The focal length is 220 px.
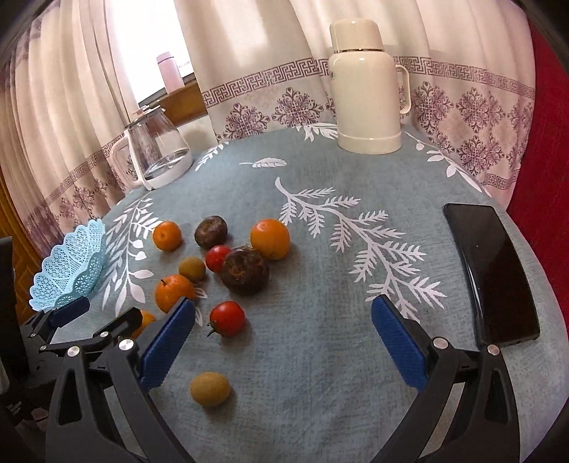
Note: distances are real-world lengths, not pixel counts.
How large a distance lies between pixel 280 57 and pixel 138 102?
2.266ft

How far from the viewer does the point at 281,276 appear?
195mm

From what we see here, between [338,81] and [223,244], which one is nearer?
[223,244]

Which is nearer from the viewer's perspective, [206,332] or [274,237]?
[206,332]

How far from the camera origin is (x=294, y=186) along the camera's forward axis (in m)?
0.301

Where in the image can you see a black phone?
(494, 273)

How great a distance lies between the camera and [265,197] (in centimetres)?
29.9

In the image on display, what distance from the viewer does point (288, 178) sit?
12.63 inches

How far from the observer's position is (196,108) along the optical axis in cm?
58.2

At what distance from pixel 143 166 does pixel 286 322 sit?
1.714 ft

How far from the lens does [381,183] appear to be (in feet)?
0.865

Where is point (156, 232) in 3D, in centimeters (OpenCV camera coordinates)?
(-16.6, -0.3, 25.3)

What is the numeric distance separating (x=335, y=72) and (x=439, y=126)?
40.5 centimetres

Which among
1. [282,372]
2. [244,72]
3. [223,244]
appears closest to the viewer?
[282,372]

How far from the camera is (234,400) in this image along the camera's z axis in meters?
0.117

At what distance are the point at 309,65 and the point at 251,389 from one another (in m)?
0.624

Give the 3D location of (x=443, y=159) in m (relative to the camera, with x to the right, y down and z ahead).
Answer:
(0.260, -0.121, 0.268)

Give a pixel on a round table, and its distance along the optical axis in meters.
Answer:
(320, 374), 0.122 meters

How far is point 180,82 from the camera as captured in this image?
535mm
